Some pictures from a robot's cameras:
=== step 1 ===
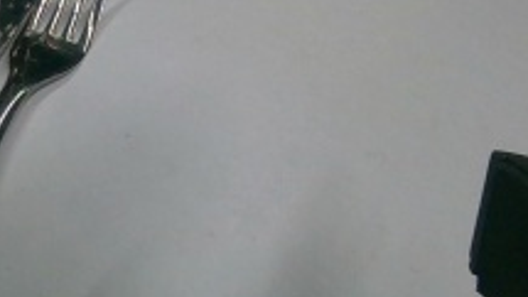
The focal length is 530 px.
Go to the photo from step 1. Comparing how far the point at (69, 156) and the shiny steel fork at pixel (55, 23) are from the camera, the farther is the shiny steel fork at pixel (55, 23).
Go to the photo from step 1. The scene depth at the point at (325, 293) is 0.15 m.
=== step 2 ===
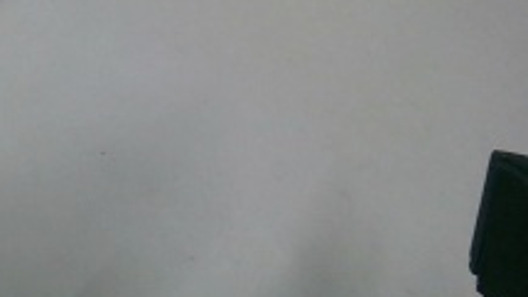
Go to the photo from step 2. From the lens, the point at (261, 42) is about 0.20 m away.
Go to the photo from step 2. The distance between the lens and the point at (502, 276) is 0.09 m.
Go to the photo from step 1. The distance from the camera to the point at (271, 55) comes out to 0.20 m.
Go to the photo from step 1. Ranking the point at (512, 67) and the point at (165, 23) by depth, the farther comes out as the point at (512, 67).
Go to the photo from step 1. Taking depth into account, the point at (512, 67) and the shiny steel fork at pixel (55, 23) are 0.18 m apart.
